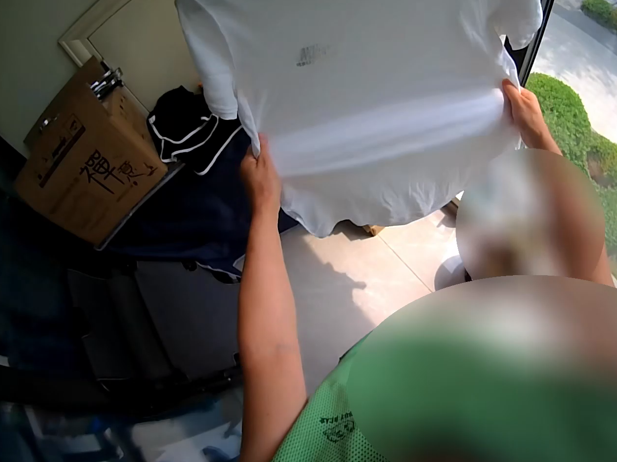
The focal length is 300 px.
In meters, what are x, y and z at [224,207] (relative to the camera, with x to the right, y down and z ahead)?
(-0.335, -0.086, 1.157)

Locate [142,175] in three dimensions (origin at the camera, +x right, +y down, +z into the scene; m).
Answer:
(-0.501, -0.145, 0.784)

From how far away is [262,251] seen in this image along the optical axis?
1.283 ft

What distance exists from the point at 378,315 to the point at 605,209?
14.425 feet

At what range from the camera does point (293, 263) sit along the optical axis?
1394 mm

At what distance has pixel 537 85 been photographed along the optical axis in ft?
9.63

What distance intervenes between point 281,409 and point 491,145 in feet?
1.70

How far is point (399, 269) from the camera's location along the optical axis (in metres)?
1.34

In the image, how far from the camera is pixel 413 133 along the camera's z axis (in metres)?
0.42

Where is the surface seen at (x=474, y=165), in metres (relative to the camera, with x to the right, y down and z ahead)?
(0.309, -0.121, 0.495)

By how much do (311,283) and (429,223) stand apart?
633mm

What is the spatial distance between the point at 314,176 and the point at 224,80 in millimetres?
218

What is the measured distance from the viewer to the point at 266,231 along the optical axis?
0.41 meters

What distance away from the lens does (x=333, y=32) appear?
0.946ft

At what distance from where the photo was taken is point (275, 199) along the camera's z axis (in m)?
0.43

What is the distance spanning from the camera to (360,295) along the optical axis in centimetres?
133.1

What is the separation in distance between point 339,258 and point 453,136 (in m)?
1.03
